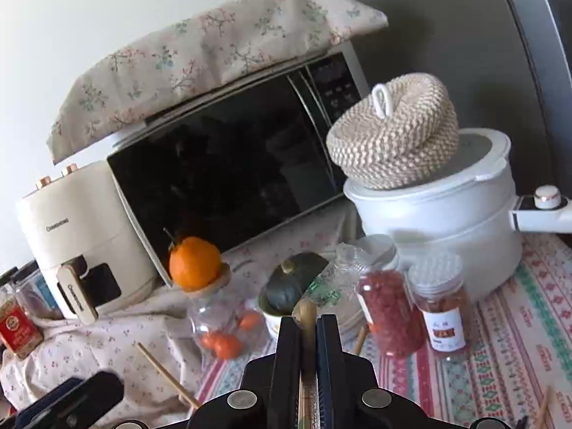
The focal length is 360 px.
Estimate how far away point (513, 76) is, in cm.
47.9
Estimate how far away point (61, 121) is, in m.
0.438
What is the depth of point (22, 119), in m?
0.732
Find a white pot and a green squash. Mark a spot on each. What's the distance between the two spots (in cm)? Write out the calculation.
White pot: at (469, 210), depth ≈ 37.9 cm
Green squash: at (290, 279), depth ≈ 48.7 cm
Difference across the image ≈ 22.4 cm
Depth difference = 48.7 - 37.9 = 10.8 cm
Straight-line distance = √(difference across the image² + depth difference²) = √(22.4² + 10.8²) = 24.9 cm
